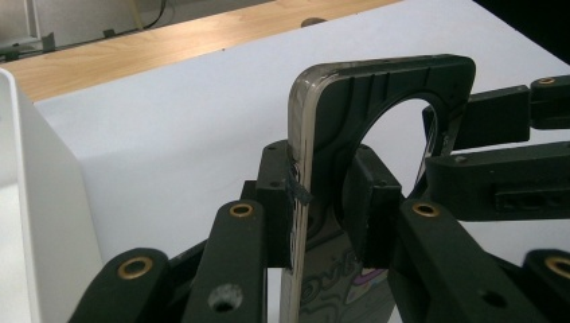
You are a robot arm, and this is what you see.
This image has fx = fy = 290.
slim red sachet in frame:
no
